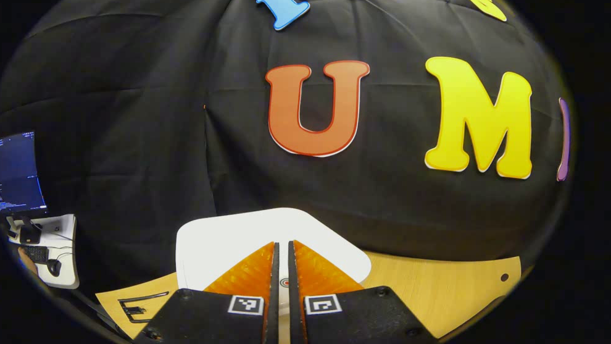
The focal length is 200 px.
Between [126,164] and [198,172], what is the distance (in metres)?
0.295

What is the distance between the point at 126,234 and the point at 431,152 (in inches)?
41.78

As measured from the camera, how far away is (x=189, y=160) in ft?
2.115

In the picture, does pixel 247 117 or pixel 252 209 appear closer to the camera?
pixel 247 117

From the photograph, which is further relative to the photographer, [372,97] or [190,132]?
[190,132]

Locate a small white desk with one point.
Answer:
(57, 249)

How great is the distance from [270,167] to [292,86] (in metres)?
0.278

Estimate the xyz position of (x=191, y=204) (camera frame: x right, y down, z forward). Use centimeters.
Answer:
(-44.5, 15.4, 67.8)

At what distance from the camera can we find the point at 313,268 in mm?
108

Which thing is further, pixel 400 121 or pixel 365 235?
pixel 365 235

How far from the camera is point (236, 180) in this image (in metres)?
0.672

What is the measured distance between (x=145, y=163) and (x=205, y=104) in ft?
1.124

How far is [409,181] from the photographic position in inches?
16.75

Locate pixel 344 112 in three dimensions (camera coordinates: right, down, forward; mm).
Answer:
(97, -165, 458)

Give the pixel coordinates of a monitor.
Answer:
[13,172]

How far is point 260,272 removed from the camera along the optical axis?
102 millimetres

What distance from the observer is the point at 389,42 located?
14.58 inches

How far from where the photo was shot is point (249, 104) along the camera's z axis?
1.851 ft

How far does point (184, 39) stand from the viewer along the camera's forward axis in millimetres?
485

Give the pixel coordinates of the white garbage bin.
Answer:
[226, 243]
